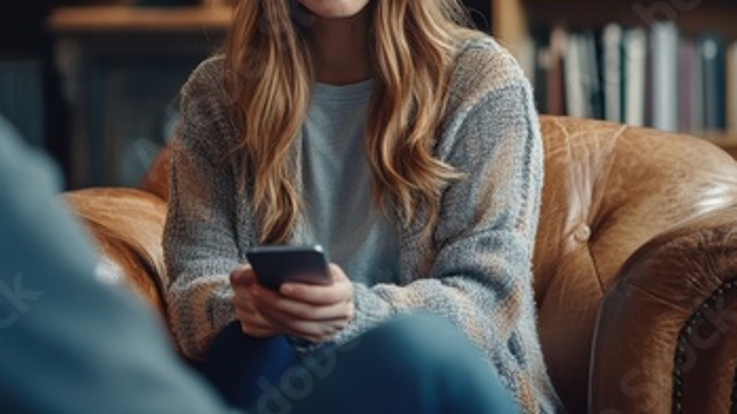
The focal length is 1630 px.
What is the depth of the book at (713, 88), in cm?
364.8
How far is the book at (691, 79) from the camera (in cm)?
365.0
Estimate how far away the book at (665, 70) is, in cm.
364.3
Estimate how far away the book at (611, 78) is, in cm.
366.8
